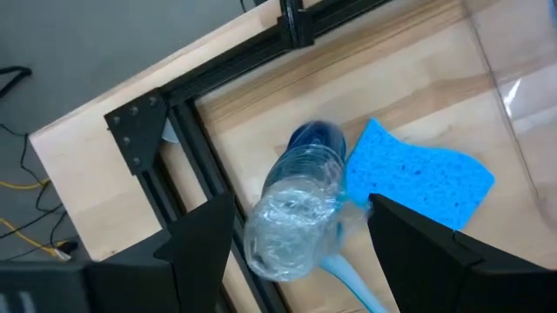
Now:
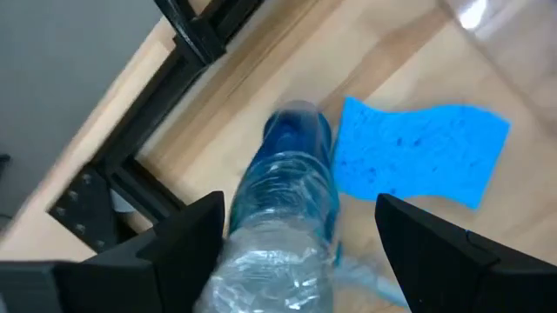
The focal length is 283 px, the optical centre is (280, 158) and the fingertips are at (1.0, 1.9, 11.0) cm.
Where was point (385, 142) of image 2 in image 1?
[392, 164]
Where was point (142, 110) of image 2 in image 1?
[223, 64]
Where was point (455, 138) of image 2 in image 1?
[449, 178]
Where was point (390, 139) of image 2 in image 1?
[397, 163]
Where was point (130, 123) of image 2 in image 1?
[209, 70]
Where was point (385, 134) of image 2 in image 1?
[394, 158]
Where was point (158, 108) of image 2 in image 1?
[237, 67]
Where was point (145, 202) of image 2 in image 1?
[190, 138]
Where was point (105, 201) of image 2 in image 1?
[159, 125]
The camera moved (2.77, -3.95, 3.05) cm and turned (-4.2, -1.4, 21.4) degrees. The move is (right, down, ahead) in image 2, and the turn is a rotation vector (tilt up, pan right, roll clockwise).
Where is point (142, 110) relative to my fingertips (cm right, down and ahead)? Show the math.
Match in image 1: (223, 64)
Lens distortion: small
With the camera's turn undone = (223, 64) rotated by (4.2, 1.4, -21.4) degrees = (194, 68)
Parallax in x = 194 − 142 = 52 px
Pixels from centre = 194 − 280 = -86 px
Depth = (focal length × move right − pixels from centre × move ahead) / parallax = (283 × 2.77 − (-86) × 3.05) / 52 = (783.91 − (-262.3)) / 52 = 1046.21 / 52 = 20.1 cm
Right of the camera ≈ -10.0 cm
Down from the camera ≈ -3.5 cm
Offset = (right, down, depth) − fingertips = (-10.0, -3.5, 20.1) − (1.0, 1.9, 11.0) = (-11.0, -5.4, 9.1) cm
Between the fingers? no
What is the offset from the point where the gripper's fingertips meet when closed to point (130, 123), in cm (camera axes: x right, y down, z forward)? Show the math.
Match in image 1: (209, 70)
Lens distortion: small
With the camera's turn undone = (209, 70) rotated by (4.2, 1.4, -21.4) degrees = (183, 79)
Parallax in x = 183 − 130 = 53 px
Pixels from centre = 183 − 280 = -97 px
Depth = (focal length × move right − pixels from centre × move ahead) / parallax = (283 × 2.77 − (-97) × 3.05) / 53 = (783.91 − (-295.85)) / 53 = 1079.76 / 53 = 20.4 cm
Right of the camera = (x − centre x) × depth / focal length = (130 − 280) × 20.4 / 283 = -10.8 cm
Down from the camera = (y − centre y) × depth / focal length = (123 − 158) × 20.4 / 283 = -2.5 cm
Offset = (right, down, depth) − fingertips = (-10.8, -2.5, 20.4) − (1.0, 1.9, 11.0) = (-11.8, -4.4, 9.4) cm
Between the fingers? no
